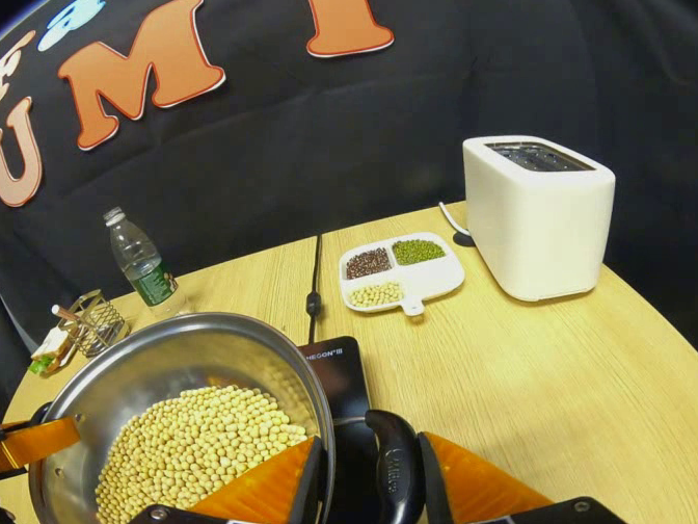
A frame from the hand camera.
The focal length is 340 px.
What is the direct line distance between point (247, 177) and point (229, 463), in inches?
23.2 in.
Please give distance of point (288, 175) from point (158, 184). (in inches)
11.2 in.
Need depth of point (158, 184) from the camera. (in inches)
24.1 in.
